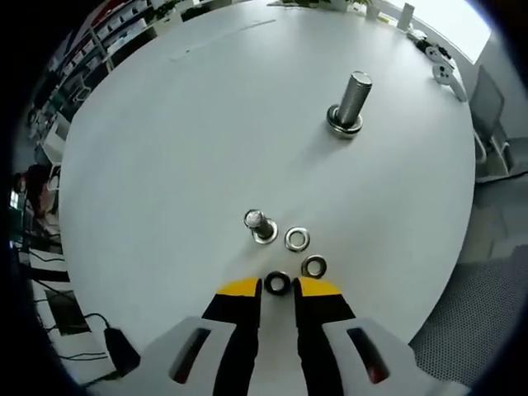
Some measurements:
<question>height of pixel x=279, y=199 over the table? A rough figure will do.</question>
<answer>0 cm</answer>
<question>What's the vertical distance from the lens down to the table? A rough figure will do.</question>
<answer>13 cm</answer>
